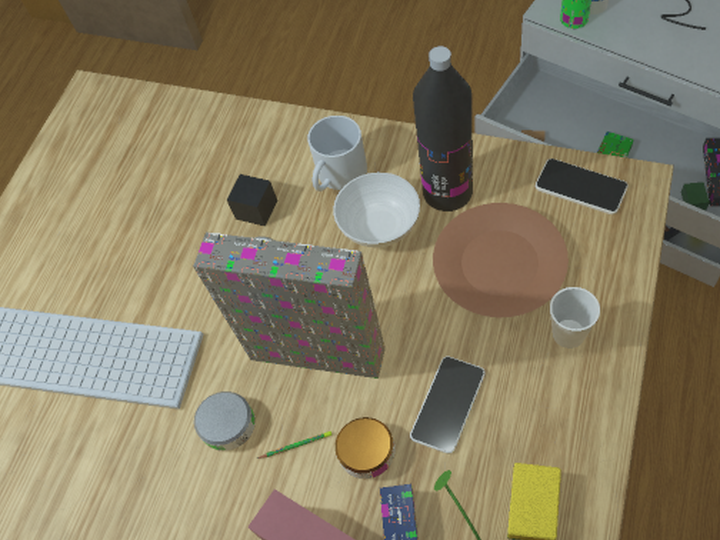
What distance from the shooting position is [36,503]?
1.18 m

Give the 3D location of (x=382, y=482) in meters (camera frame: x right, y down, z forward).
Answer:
(0.032, 0.307, 1.120)

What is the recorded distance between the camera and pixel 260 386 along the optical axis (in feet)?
4.03

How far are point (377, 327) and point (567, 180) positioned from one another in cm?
45.2

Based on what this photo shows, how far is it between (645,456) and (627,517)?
17.1 centimetres

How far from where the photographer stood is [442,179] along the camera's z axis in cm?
127.9

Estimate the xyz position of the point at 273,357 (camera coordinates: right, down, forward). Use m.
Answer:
(-0.133, 0.136, 1.223)

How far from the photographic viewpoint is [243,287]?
103.6cm

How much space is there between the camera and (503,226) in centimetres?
131.4

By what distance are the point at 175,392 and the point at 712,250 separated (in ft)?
5.48

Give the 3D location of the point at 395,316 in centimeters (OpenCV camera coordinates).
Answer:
(5.7, 7.5, 126.0)

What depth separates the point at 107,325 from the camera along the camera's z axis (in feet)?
4.27

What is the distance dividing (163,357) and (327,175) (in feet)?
1.35

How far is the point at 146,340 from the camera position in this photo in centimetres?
127.8

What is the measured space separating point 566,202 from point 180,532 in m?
0.81

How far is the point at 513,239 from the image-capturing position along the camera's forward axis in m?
1.30

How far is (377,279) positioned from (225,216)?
30.4 centimetres

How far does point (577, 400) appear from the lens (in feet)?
3.75
